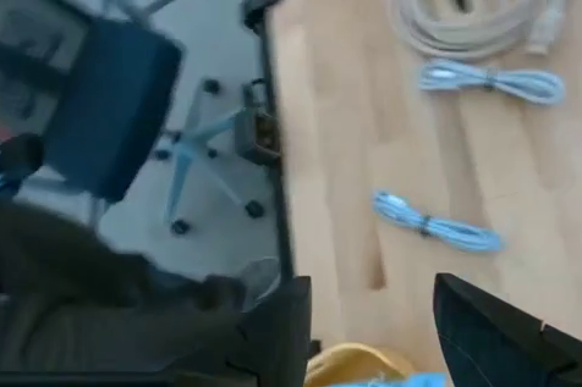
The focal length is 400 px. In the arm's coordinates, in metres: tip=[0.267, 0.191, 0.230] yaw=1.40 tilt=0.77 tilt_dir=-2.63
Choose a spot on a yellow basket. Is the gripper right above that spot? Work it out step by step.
Yellow basket: at (351, 361)
Going straight down, the gripper lands at: (502, 300)
Offset right in the image ≈ -0.098 m
Offset up in the image ≈ -0.044 m
Image right, in the arm's axes = (cos(yaw), sin(yaw)) = (cos(1.40), sin(1.40)) = (0.170, 0.985)
Image up, in the arm's axes = (-sin(yaw), cos(yaw)) = (-0.985, 0.170)
Move = offset right * image right + offset up * image up = -0.098 * (0.170, 0.985) + (-0.044) * (-0.985, 0.170) = (0.027, -0.104) m
Target = tip + move = (0.267, 0.191) + (0.027, -0.104) = (0.294, 0.087) m
Length of the move = sqrt(0.027^2 + (-0.104)^2) = 0.107 m
Lined up (within 0.02 m)? 0.107 >= 0.02, so no
